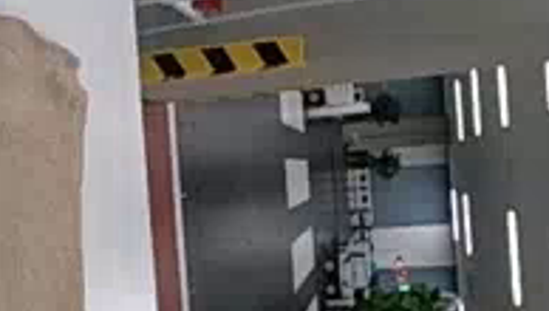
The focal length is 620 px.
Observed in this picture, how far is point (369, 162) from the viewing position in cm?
1100.1

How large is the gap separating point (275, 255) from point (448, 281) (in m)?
5.847

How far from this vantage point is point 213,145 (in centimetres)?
400.5

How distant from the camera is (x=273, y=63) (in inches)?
84.97

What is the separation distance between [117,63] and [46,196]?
19.5 cm

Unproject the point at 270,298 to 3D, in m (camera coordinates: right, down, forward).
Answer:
(-0.048, 1.248, 5.323)

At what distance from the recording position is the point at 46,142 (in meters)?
0.417

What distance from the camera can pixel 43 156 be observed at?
1.347 ft

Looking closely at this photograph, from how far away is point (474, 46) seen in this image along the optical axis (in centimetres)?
221.1

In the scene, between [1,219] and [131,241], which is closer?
[1,219]

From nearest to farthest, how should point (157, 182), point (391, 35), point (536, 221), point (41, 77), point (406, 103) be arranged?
point (41, 77) < point (391, 35) < point (157, 182) < point (536, 221) < point (406, 103)

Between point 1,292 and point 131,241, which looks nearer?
point 1,292

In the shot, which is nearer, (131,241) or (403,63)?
(131,241)

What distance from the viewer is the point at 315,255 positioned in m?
8.346

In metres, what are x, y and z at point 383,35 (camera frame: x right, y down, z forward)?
(0.352, -0.395, 2.074)

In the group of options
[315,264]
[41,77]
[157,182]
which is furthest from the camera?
[315,264]

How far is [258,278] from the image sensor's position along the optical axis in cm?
497.9

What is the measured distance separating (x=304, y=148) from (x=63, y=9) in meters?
7.752

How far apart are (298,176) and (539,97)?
272.8 centimetres

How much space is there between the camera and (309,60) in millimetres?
2166

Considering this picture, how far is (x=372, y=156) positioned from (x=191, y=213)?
7.858 metres

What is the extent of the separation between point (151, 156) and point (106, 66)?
7.655 ft

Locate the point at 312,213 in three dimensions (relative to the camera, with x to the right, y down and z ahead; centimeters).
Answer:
(50.0, 79.9, 844.6)
